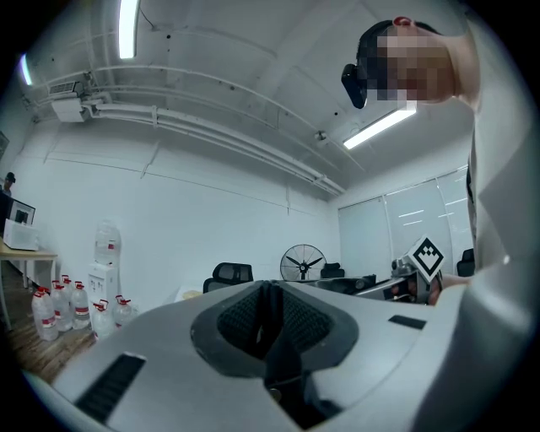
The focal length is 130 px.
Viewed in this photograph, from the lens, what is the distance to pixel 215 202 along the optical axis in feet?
6.079

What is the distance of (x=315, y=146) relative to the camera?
2.703 m

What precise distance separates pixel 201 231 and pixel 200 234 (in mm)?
49

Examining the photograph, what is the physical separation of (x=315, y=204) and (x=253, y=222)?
1.678 metres

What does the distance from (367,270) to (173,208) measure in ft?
11.534

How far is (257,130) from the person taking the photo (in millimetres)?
2465

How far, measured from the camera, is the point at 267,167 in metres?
2.540

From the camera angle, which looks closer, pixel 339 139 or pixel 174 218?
pixel 174 218

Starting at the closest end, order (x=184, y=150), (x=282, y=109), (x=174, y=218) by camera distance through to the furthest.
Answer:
(x=174, y=218), (x=184, y=150), (x=282, y=109)

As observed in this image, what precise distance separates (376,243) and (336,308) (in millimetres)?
2867

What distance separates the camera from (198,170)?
1.822 m

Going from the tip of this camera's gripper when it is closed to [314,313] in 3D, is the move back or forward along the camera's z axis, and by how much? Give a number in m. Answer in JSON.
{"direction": "back", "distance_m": 0.045}

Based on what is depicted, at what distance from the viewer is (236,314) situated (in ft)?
0.238

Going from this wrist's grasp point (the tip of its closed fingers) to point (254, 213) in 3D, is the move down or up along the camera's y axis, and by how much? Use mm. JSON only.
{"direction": "up", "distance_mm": 106}

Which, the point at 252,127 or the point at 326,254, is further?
the point at 326,254

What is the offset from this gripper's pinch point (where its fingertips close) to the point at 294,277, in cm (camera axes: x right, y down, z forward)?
(43.0, 98.1, 193.1)

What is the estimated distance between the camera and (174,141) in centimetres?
168.9

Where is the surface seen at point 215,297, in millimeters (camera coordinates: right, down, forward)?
(-39, 58, 79)

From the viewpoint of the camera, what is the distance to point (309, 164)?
2.913 metres

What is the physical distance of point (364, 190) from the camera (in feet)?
7.953

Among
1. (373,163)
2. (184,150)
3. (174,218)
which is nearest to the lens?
(174,218)

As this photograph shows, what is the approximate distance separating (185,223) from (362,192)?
341.6 cm

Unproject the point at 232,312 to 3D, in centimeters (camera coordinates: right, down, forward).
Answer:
(-2.4, 6.3, 7.1)

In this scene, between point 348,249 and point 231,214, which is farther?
point 348,249

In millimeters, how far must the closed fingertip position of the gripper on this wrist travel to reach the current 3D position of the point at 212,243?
1812

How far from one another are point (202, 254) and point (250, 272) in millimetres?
983

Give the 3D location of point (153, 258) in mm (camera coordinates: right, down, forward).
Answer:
(-1496, 537, 1258)
